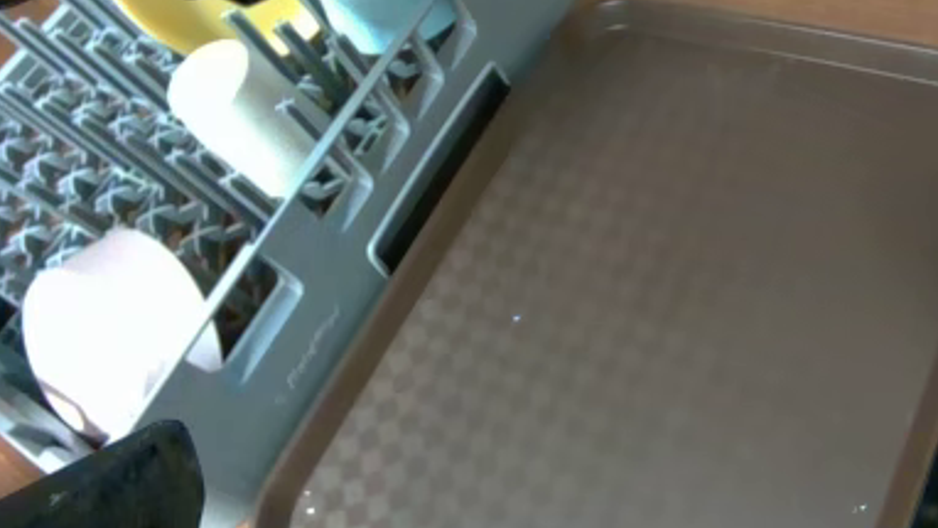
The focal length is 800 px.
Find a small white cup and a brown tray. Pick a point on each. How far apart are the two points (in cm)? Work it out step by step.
Small white cup: at (232, 87), depth ~ 45.8 cm
Brown tray: at (602, 462), depth ~ 38.6 cm
Difference across the image ~ 28.7 cm
Depth difference = 45.8 - 38.6 = 7.2 cm
Distance = sqrt(difference across the image**2 + depth difference**2) = sqrt(28.7**2 + 7.2**2) = 29.6 cm
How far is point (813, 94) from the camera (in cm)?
46.1
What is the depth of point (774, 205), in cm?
43.2
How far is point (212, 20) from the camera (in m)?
0.544
